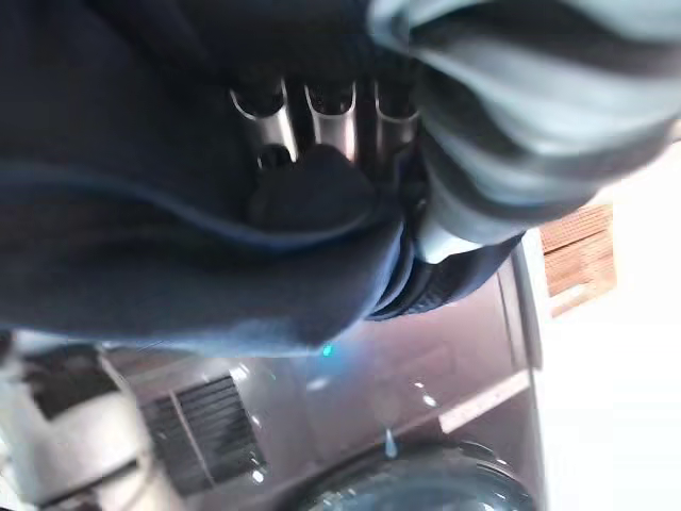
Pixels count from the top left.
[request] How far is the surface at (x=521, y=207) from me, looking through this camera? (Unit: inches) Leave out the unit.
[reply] 2.6
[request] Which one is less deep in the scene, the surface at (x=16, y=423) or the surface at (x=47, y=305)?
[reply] surface at (x=47, y=305)
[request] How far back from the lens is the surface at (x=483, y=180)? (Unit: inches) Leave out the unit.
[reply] 2.5
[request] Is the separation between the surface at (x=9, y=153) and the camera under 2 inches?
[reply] no
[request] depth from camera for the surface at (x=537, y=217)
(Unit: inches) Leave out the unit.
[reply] 2.6
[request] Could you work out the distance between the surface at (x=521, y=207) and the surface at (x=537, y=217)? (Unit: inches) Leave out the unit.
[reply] 0.2
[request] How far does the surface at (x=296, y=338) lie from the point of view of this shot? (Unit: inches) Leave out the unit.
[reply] 2.9
